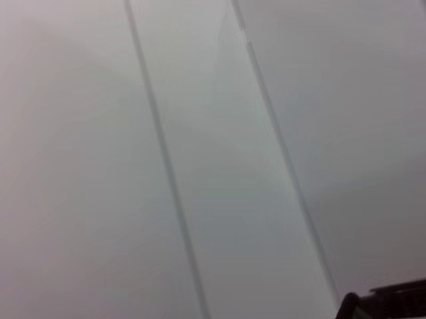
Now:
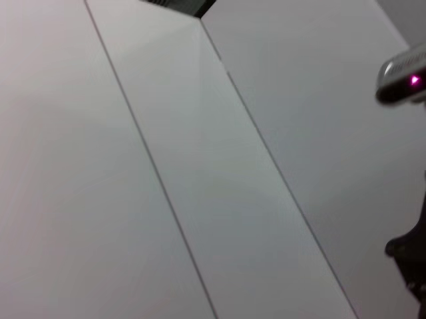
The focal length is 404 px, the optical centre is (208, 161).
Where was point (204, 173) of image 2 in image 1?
[206, 141]
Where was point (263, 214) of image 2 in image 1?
[261, 194]
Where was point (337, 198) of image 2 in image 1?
[339, 191]
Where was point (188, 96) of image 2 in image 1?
[203, 58]
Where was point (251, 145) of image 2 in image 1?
[260, 122]
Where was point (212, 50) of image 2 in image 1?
[236, 17]
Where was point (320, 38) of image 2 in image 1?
[352, 20]
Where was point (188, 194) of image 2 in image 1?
[187, 159]
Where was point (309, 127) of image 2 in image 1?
[323, 113]
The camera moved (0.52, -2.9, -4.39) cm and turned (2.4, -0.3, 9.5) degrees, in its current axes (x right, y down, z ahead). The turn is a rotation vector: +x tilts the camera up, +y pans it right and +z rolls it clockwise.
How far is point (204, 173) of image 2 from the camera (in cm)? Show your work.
In image 1: (206, 141)
Lens distortion: small
Corrected for the turn = (206, 141) rotated by (-2.4, 0.3, -9.5) degrees = (206, 158)
Disparity in y = 158 − 173 = -15 px
Pixels from centre = 158 − 161 = -3 px
Depth = (focal length × move down − pixels from centre × move ahead) / disparity = (404 × (-2.9) − (-3) × (-4.39)) / (-15) = (-1171.6 − 13.17) / (-15) = -1184.77 / (-15) = 79.0 cm
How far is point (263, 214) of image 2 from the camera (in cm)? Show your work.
In image 1: (261, 194)
Lens distortion: small
Corrected for the turn = (261, 194) rotated by (-2.4, 0.3, -9.5) degrees = (269, 202)
Disparity in y = 202 − 214 = -12 px
Pixels from centre = 202 − 161 = 41 px
Depth = (focal length × move down − pixels from centre × move ahead) / disparity = (404 × (-2.9) − 41 × (-4.39)) / (-12) = (-1171.6 − (-179.99)) / (-12) = -991.61 / (-12) = 82.6 cm
